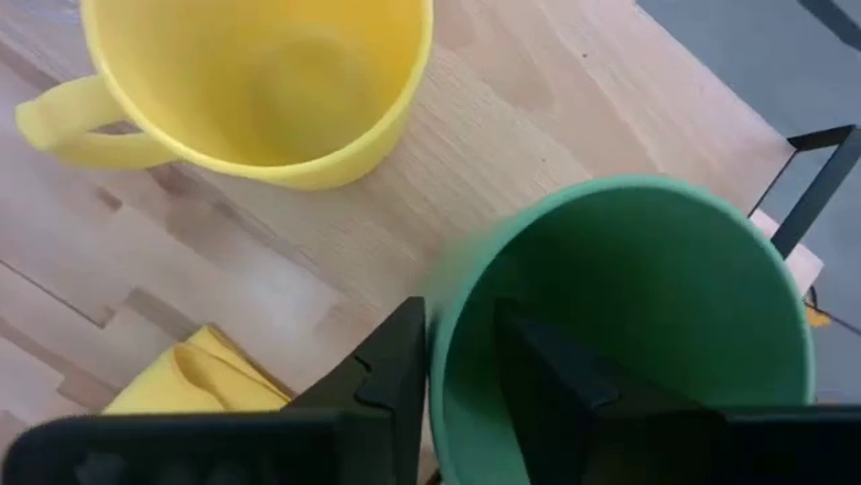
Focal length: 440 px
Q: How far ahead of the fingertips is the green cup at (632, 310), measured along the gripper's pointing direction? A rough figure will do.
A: 0.04 m
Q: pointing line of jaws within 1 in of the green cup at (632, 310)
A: nope
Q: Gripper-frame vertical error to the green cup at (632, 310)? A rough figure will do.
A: down 0.02 m
